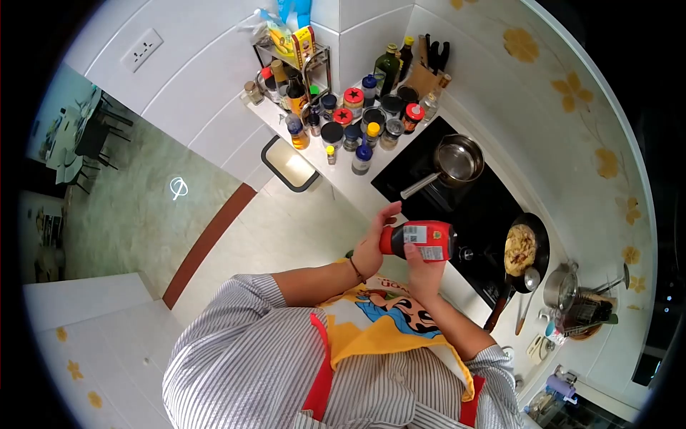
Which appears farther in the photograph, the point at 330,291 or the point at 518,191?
the point at 518,191

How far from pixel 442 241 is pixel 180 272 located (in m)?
2.221

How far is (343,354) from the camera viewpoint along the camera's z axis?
0.203 meters

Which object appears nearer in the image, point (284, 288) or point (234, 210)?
point (284, 288)

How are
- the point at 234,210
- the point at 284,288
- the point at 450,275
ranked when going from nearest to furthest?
the point at 284,288 → the point at 450,275 → the point at 234,210

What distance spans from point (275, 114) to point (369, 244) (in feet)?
2.308

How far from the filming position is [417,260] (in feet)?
1.229

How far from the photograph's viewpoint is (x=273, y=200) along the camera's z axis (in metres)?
1.556

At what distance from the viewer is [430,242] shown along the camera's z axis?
0.363 metres

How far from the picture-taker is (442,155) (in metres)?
0.753

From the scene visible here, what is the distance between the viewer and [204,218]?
154.6cm

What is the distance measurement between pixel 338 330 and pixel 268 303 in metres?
0.158

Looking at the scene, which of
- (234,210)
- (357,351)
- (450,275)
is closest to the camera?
(357,351)

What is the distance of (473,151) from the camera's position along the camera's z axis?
2.211ft

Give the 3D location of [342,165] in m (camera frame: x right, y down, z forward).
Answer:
(-0.049, -0.226, 0.757)

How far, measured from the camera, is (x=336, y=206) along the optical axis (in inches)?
53.64

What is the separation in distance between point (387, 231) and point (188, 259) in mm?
1972

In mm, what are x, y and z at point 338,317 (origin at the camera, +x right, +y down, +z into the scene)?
(-26, 128, 305)

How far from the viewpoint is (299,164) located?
1.040m

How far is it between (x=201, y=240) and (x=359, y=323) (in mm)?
1829

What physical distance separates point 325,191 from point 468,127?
0.927 m

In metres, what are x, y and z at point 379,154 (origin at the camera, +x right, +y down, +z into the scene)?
(0.083, -0.275, 0.774)
